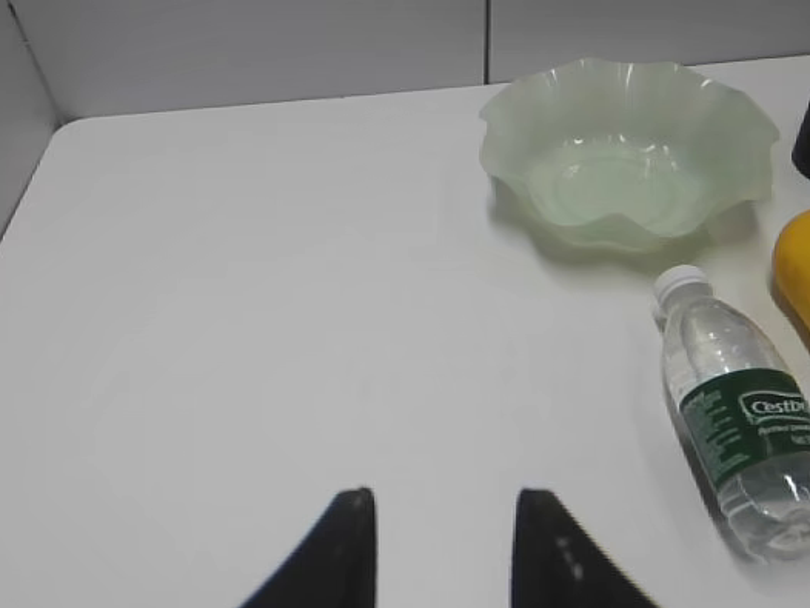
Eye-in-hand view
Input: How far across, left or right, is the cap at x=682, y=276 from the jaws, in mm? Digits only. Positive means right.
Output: 152
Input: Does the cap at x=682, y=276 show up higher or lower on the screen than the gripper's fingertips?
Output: Higher
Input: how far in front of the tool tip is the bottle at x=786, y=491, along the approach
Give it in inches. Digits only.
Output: 8.1
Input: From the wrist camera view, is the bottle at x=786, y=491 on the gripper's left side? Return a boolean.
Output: False
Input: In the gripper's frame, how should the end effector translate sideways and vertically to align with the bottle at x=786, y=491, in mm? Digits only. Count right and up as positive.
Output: [162, -114]
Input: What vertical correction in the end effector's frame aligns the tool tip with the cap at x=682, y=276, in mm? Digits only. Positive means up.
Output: -52
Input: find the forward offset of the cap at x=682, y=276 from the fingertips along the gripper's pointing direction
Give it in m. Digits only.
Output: 0.347
